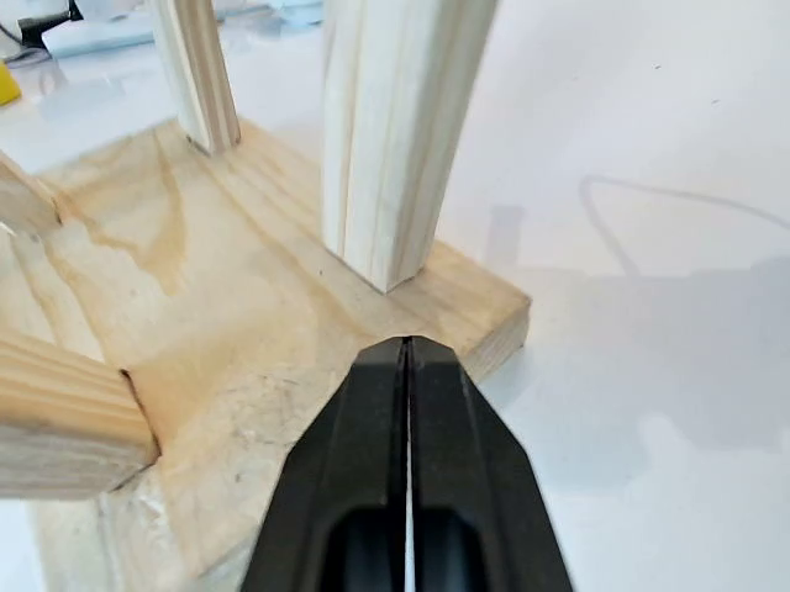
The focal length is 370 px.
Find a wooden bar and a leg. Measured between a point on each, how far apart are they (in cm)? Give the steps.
Wooden bar: pixel (75, 432), depth ≈ 7.9 cm
Leg: pixel (185, 24), depth ≈ 16.4 cm
Offset across the image ≈ 15.8 cm
Depth offset = 16.4 - 7.9 = 8.5 cm
Straight-line distance = √(offset across the image² + depth offset²) = √(15.8² + 8.5²) = 17.9 cm
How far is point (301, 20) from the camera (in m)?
0.446
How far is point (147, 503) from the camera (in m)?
0.093
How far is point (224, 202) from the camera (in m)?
0.166
